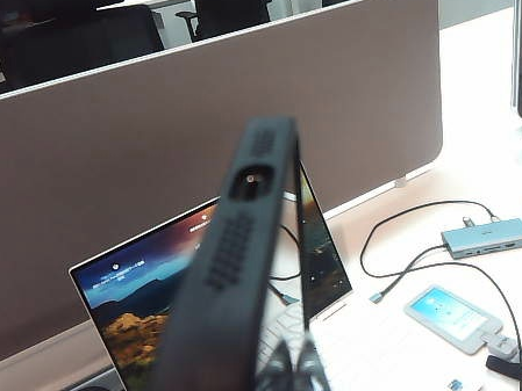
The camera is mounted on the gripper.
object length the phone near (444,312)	9.5 cm
